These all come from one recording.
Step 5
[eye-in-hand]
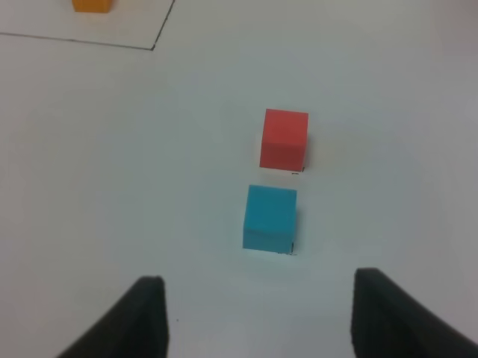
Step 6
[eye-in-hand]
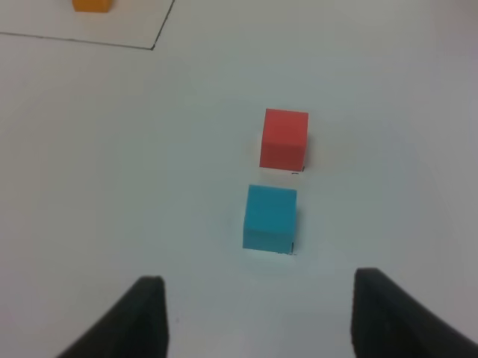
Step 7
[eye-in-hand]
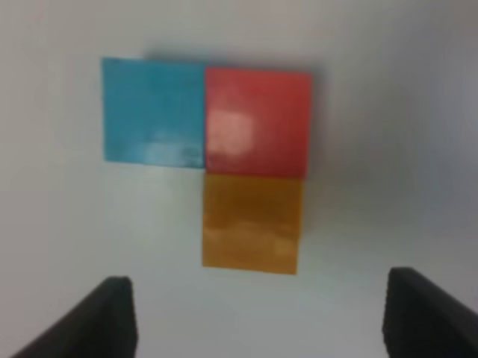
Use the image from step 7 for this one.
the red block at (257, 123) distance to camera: 0.177 m
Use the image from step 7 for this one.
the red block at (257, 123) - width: 0.040 m
